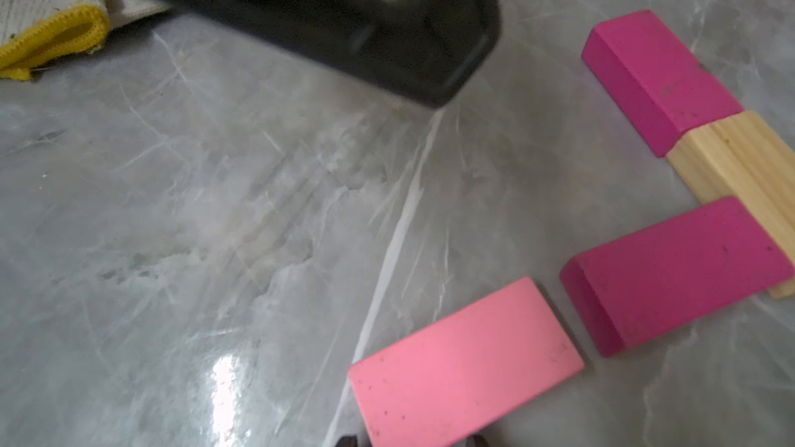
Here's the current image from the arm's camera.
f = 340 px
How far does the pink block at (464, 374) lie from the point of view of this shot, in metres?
0.094
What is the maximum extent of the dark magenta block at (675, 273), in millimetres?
62
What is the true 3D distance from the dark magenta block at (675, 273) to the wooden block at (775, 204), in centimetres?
4.5
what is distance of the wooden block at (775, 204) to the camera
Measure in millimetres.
111
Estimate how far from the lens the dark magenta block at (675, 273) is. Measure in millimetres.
103
